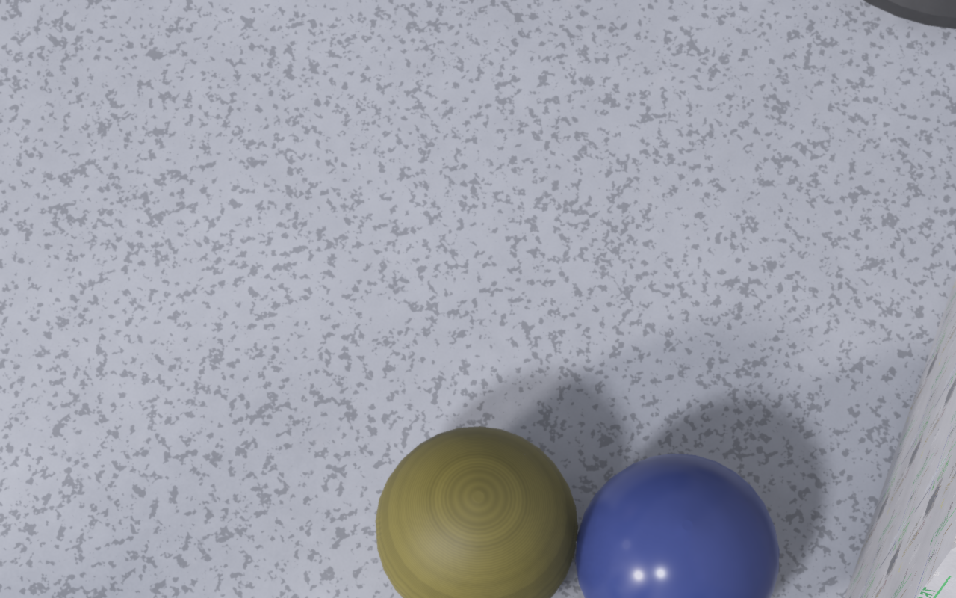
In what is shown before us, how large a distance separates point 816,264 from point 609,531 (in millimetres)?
155

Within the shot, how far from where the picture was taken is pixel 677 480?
2.440 feet

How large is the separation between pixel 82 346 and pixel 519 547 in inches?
7.38

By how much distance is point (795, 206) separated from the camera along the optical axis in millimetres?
852

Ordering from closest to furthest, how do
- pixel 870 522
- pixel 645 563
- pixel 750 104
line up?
pixel 645 563 < pixel 870 522 < pixel 750 104

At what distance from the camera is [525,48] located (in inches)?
34.45

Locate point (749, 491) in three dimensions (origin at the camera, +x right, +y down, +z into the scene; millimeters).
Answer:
(88, 62, 753)

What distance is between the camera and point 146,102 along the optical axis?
0.86 metres

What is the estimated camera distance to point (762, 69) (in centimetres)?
87.4

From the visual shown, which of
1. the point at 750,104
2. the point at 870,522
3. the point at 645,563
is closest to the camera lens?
the point at 645,563

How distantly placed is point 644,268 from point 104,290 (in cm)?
19.4

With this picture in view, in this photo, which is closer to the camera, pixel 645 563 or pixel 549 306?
pixel 645 563

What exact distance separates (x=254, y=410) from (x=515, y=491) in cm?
12.1

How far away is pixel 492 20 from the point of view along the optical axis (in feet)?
2.88

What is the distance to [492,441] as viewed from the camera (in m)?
0.75

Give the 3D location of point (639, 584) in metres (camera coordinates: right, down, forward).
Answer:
(0.051, 0.090, 0.735)

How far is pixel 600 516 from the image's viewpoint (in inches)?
29.49

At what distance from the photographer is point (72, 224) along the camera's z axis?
33.20 inches

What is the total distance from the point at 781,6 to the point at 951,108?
0.245 ft

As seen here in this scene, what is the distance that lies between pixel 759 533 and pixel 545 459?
0.07m

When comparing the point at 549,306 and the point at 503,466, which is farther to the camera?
the point at 549,306

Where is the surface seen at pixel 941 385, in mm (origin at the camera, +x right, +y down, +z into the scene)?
(142, 27, 715)

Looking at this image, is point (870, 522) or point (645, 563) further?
point (870, 522)
